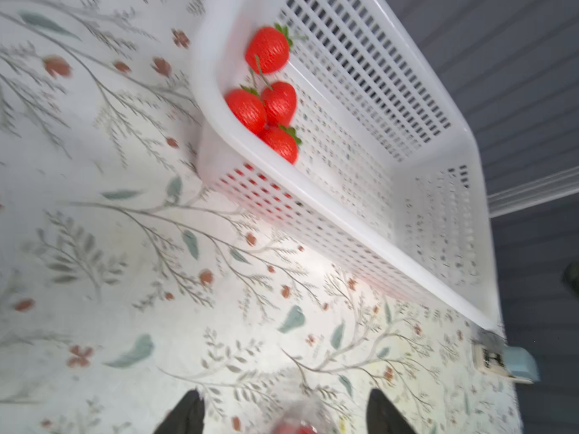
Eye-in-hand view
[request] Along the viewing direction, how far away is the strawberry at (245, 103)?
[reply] 23.1 cm or so.
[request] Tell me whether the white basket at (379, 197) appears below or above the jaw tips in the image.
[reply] In the image, the white basket at (379, 197) is above the jaw tips.
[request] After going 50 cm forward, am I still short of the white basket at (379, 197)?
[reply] nope
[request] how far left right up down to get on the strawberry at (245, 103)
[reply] Shift 3.0 cm left and 8.0 cm up.
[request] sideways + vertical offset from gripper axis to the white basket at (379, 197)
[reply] The gripper should go 13.4 cm right and 3.5 cm down.
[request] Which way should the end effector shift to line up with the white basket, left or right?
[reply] Right, that's it.
